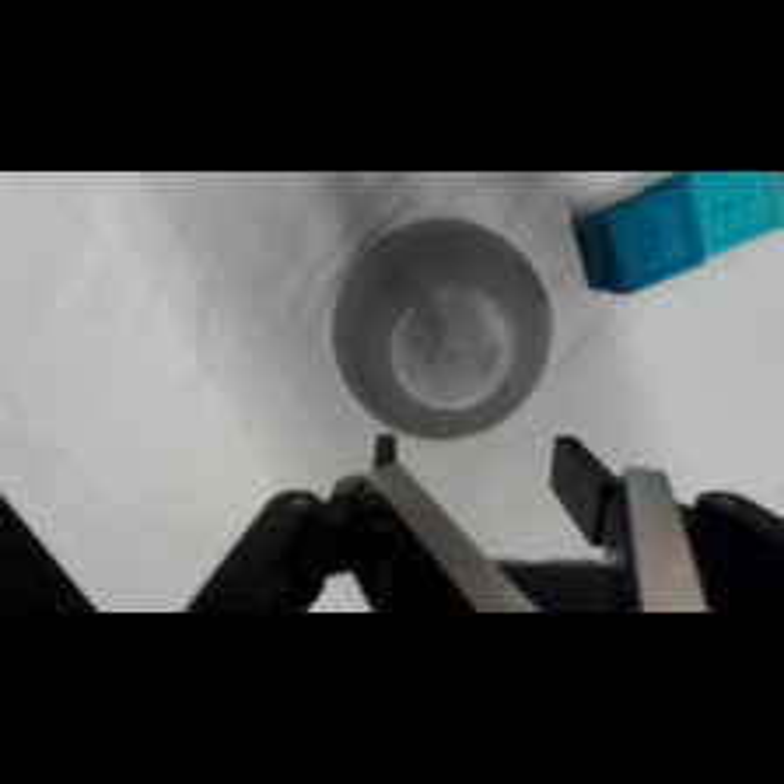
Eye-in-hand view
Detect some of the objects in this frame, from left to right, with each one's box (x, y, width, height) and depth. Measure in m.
- gray cup: [332, 220, 221, 221], 0.284 m
- blue block: [574, 210, 46, 84], 0.307 m
- blue block: [606, 182, 101, 112], 0.286 m
- blue block: [690, 172, 94, 84], 0.282 m

